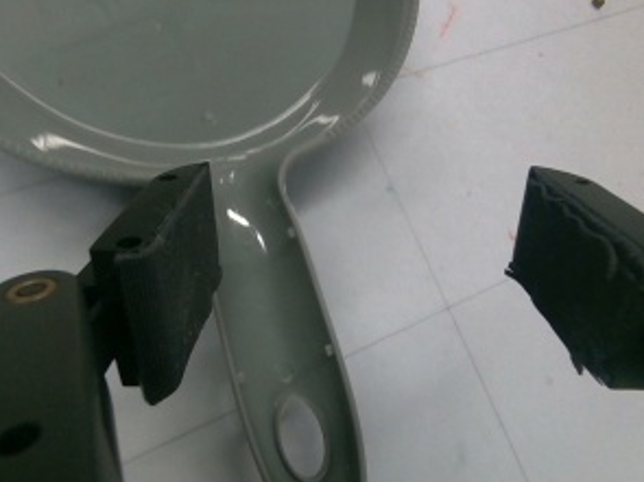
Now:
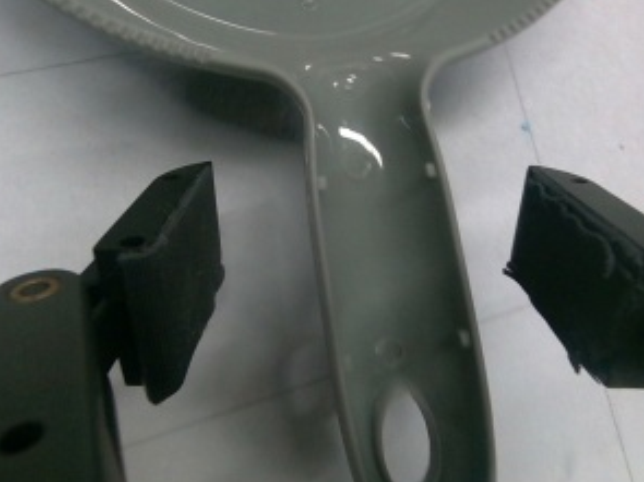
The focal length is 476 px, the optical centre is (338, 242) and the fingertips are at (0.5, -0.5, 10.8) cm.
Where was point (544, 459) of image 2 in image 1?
[440, 450]
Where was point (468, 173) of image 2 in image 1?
[348, 229]
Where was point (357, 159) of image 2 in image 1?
[244, 231]
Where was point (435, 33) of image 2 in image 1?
[300, 129]
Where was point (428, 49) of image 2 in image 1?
[290, 143]
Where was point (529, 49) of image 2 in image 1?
[385, 130]
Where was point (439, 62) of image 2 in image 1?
[294, 153]
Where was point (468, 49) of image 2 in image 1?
[319, 139]
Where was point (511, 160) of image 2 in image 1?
[382, 214]
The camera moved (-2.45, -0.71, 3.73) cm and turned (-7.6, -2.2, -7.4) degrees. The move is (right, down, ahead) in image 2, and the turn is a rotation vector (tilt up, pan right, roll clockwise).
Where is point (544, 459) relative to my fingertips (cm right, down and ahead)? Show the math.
Same point in image 1: (440, 450)
Lens distortion: small
Corrected for the turn = (440, 450) rotated by (7.6, 2.2, 7.4) degrees = (431, 392)
Disparity in x = 431 - 544 = -113 px
Pixels from centre = 431 - 338 = 93 px
Depth = (focal length * move right - pixels from centre * move ahead) / disparity = (476 * (-2.45) - 93 * 3.73) / (-113) = (-1166.2 - 346.89) / (-113) = -1513.09 / (-113) = 13.4 cm
Right of the camera = (x - centre x) * depth / focal length = (544 - 338) * 13.4 / 476 = 5.8 cm
Down from the camera = (y - centre y) * depth / focal length = (459 - 242) * 13.4 / 476 = 6.1 cm
From the fingertips = (right, down, depth) - fingertips = (5.8, 6.1, 13.4) - (0.5, -0.5, 10.8) = (5.3, 6.6, 2.6) cm
Between the fingers? no
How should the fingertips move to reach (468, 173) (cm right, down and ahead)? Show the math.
Same point in image 1: (348, 229)
Lens distortion: small
Corrected for the turn = (348, 229) rotated by (7.6, 2.2, 7.4) degrees = (372, 168)
Disparity in x = 372 - 468 = -96 px
Pixels from centre = 372 - 338 = 34 px
Depth = (focal length * move right - pixels from centre * move ahead) / disparity = (476 * (-2.45) - 34 * 3.73) / (-96) = (-1166.2 - 126.82) / (-96) = -1293.02 / (-96) = 13.5 cm
Right of the camera = (x - centre x) * depth / focal length = (468 - 338) * 13.5 / 476 = 3.7 cm
Down from the camera = (y - centre y) * depth / focal length = (173 - 242) * 13.5 / 476 = -2.0 cm
From the fingertips = (right, down, depth) - fingertips = (3.7, -2.0, 13.5) - (0.5, -0.5, 10.8) = (3.2, -1.5, 2.7) cm
Between the fingers? no
